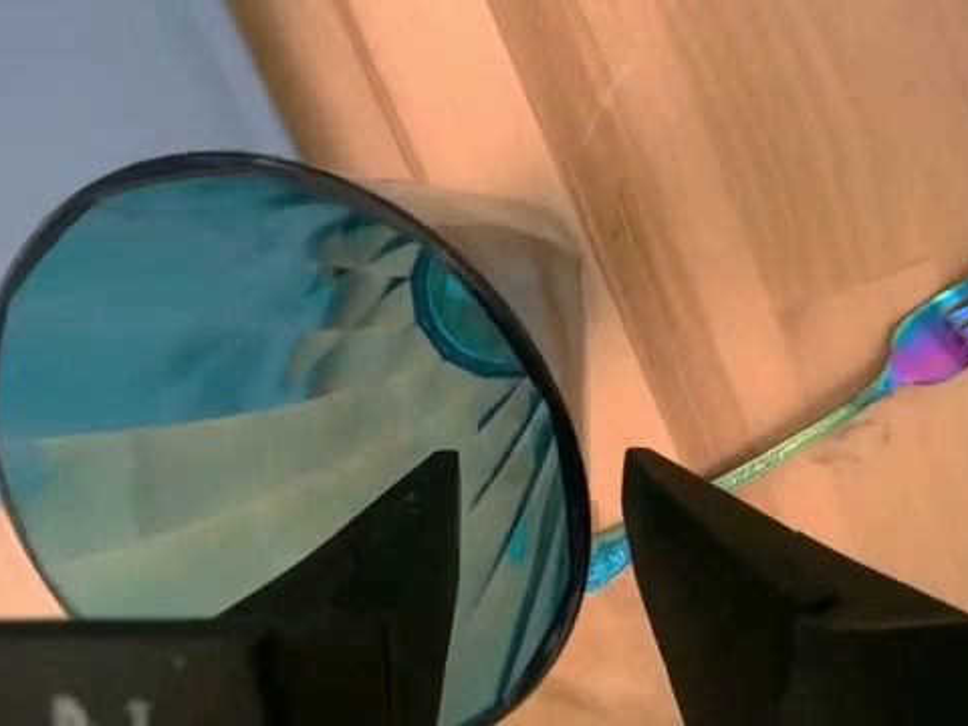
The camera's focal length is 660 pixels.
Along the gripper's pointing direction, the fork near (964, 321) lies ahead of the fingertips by 9.5 cm.
